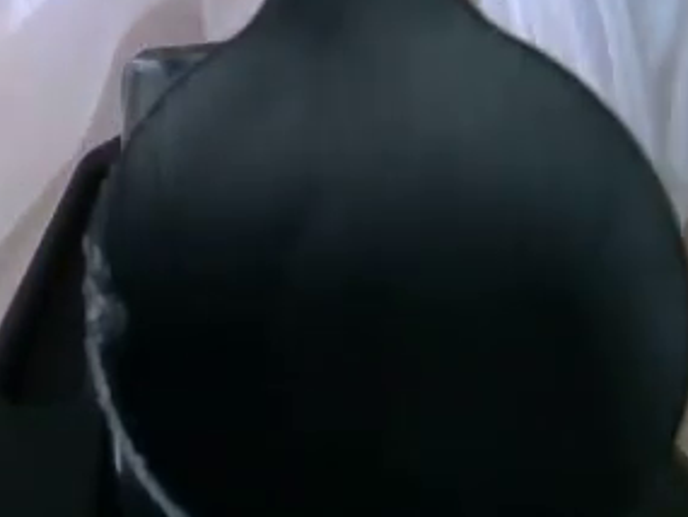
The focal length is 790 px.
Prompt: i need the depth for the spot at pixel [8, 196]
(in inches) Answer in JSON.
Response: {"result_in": 8.0}

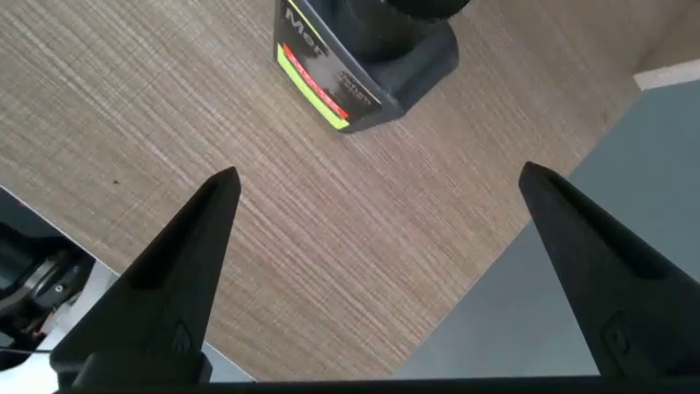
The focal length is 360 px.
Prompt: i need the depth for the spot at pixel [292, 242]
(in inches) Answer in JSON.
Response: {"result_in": 8.8}

